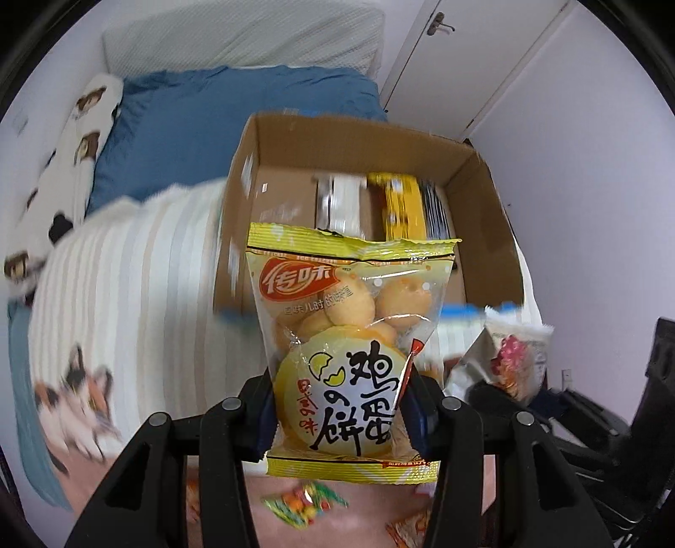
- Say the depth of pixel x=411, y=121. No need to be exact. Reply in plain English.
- The camera's distance to pixel x=411, y=121 comes out to 64 in.
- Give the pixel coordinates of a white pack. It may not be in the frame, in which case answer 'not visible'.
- x=342, y=202
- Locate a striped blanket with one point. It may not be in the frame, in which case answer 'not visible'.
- x=127, y=274
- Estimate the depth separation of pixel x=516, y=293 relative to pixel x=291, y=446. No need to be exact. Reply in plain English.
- The range offset of pixel x=516, y=293 beyond pixel x=291, y=446 is 7 in.
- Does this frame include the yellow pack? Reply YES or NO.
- YES.
